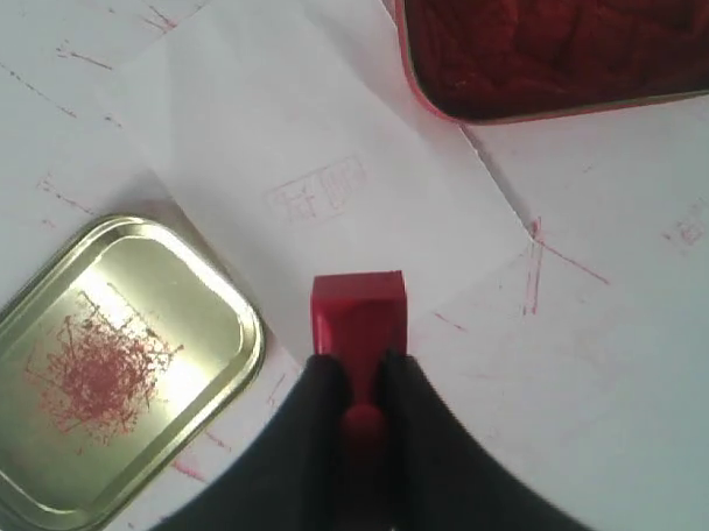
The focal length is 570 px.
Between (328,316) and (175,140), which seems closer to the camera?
(328,316)

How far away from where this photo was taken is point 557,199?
228 mm

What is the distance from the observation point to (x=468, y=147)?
223mm

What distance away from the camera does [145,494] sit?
242mm

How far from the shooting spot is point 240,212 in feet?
0.734

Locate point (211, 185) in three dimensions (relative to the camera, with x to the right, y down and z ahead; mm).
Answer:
(-55, -31, 221)

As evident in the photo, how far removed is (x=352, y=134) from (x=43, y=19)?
12.0cm

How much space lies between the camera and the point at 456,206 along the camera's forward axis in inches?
8.94

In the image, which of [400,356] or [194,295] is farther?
[194,295]

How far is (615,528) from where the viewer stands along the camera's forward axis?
0.252 metres

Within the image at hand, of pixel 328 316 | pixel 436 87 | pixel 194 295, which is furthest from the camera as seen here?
pixel 194 295

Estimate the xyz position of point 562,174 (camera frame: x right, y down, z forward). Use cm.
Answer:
(8.2, -3.6, 22.6)

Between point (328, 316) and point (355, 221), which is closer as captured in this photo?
point (328, 316)

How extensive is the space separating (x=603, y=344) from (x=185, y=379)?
0.170 metres

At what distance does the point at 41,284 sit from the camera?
223mm

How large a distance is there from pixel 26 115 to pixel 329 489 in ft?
0.628

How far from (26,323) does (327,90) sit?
0.484 feet

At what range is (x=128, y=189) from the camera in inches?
8.66

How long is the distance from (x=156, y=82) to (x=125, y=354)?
107mm

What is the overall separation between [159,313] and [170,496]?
0.078m

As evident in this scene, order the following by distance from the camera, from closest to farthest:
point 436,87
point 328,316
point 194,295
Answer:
point 328,316, point 436,87, point 194,295

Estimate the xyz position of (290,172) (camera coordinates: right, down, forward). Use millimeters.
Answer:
(-25, -36, 222)

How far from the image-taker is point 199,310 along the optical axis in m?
0.229
